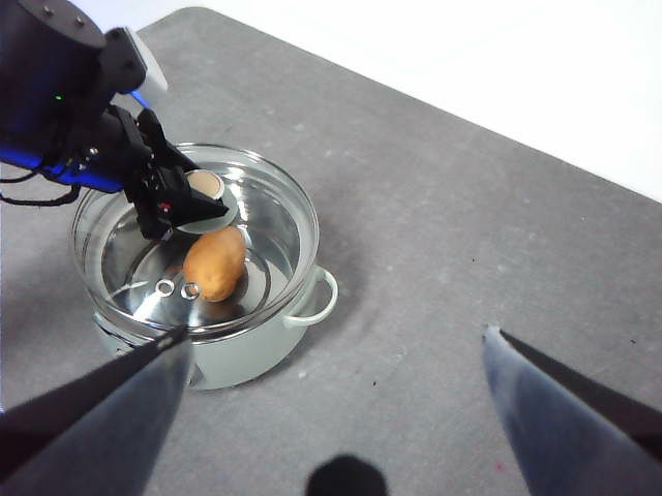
The gap from the gripper tips to the pot seen at column 249, row 355 is around 14.0 in.
The gap from the gripper tips to the potato seen at column 215, row 264 is around 15.8 in.
The gap from the gripper tips to the lid seen at column 264, row 212 is around 17.1 in.
